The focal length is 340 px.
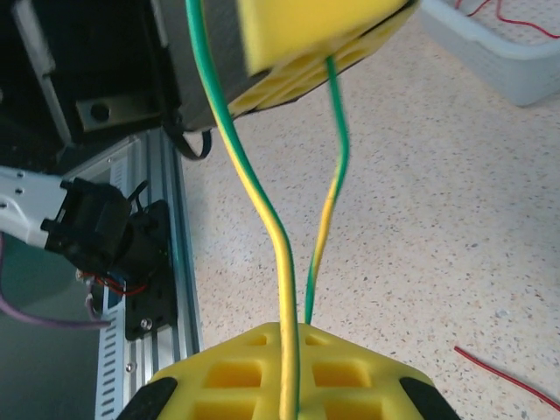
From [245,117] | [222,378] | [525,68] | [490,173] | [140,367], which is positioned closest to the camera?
[222,378]

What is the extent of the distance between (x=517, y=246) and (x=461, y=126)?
15.2cm

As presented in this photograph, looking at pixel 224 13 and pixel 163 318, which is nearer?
pixel 224 13

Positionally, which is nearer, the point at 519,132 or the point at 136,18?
the point at 136,18

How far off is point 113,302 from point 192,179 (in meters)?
0.205

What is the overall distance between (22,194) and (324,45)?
0.354 metres

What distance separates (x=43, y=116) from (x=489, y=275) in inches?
13.85

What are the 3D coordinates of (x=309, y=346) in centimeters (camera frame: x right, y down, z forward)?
(0.6, 3.0, 7.6)

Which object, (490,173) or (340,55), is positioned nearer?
(340,55)

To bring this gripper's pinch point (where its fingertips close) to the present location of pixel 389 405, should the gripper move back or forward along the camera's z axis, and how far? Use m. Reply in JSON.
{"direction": "back", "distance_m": 0.038}

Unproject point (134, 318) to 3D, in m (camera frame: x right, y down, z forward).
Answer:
(-0.183, 0.130, 0.424)

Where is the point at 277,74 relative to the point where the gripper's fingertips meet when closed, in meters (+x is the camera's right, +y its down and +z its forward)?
(-0.002, -0.068, -0.010)

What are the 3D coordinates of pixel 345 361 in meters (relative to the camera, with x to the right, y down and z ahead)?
(0.013, 0.031, 0.071)

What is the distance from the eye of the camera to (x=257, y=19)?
0.072 meters

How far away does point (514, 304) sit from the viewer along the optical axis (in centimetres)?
28.0

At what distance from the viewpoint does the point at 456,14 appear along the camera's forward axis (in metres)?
0.323

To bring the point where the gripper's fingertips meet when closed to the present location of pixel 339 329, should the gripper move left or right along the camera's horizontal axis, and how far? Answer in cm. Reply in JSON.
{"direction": "right", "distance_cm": 5.4}

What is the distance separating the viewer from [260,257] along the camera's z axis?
40.4 centimetres

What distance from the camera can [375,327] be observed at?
31.5 cm

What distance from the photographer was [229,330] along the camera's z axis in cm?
37.3

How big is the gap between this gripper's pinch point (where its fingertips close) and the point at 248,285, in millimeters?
305

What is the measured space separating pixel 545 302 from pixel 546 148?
156mm

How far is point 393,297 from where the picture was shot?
32.2 cm

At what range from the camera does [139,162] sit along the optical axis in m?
0.607

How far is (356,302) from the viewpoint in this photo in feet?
1.094

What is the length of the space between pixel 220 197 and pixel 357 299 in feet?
0.797

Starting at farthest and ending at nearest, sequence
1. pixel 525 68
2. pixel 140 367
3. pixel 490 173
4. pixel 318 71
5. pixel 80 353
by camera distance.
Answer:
1. pixel 80 353
2. pixel 140 367
3. pixel 490 173
4. pixel 525 68
5. pixel 318 71
